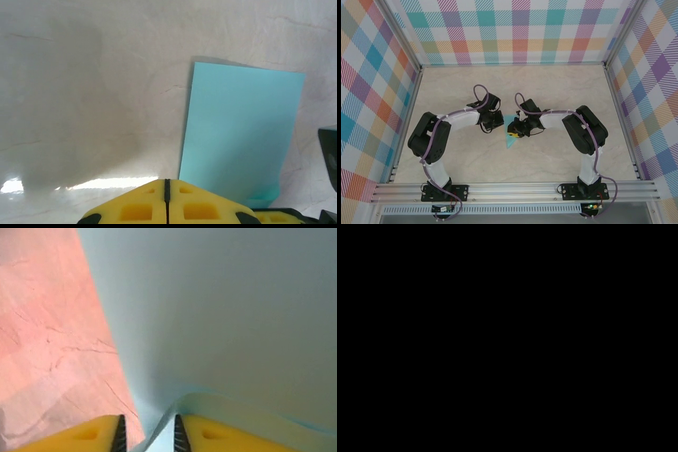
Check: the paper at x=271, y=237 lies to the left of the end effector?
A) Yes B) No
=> B
